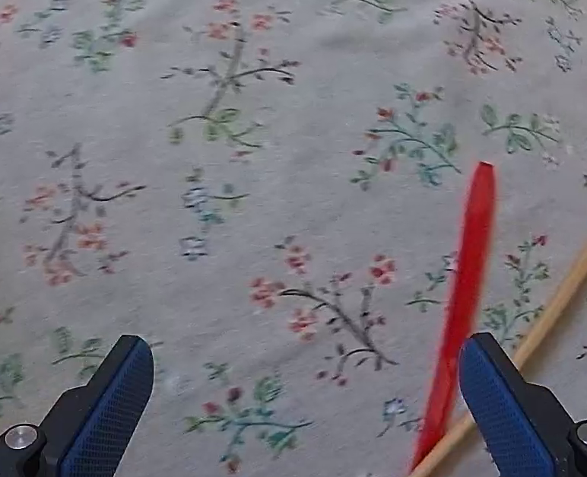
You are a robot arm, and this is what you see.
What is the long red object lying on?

a pale cloth with a floral print

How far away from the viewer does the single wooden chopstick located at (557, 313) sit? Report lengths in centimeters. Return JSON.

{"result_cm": 17.8}

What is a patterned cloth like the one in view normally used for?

covering a table

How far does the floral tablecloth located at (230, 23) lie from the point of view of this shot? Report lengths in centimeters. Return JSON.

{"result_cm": 19.3}

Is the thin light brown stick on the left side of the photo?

No, the thin light brown stick is on the right side.

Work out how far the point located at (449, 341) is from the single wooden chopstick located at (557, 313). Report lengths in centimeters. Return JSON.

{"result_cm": 5.3}

